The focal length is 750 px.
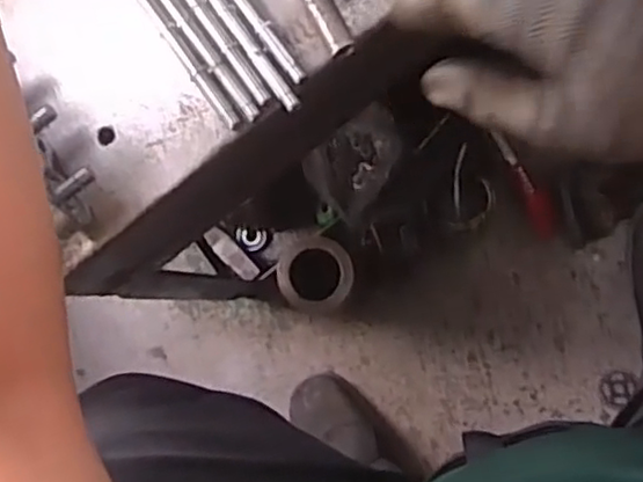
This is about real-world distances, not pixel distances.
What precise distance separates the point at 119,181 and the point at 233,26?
143 mm

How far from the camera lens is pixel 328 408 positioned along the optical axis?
924mm

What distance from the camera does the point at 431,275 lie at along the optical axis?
3.115ft

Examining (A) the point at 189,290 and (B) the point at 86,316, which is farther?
(B) the point at 86,316

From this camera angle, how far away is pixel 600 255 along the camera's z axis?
2.957 feet

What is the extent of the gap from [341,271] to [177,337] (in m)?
0.295

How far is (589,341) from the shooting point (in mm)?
898

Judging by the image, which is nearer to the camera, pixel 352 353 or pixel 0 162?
pixel 0 162

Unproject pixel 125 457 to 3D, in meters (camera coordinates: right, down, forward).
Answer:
(-0.126, 0.141, 0.498)

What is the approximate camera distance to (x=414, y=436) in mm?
942

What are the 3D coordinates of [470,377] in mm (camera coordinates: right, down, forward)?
(192, 175, 935)

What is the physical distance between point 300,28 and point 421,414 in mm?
559

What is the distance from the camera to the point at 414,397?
949 millimetres

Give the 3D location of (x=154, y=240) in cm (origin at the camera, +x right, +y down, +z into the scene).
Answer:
(-13.2, 0.1, 62.3)

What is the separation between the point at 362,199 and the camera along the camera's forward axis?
0.911 m

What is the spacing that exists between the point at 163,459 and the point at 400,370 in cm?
48.8

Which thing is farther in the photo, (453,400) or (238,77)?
(453,400)

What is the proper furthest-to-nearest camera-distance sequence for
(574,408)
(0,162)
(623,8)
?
(574,408) → (0,162) → (623,8)

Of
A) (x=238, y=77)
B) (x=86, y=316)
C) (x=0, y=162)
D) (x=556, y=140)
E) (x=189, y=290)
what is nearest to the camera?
(x=556, y=140)

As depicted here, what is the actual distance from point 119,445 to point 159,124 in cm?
23.4

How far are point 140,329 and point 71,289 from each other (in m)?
0.421

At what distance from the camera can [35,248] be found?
0.354 m

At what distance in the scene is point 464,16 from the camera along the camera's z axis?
29.7 centimetres
